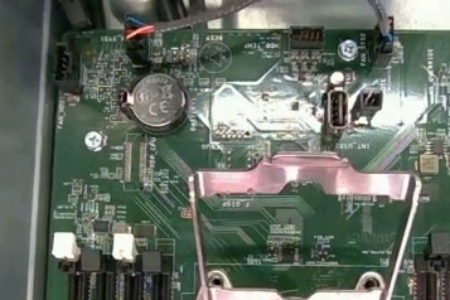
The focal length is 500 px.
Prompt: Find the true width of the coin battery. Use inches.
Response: 0.9 inches

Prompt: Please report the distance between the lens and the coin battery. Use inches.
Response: 7.1 inches

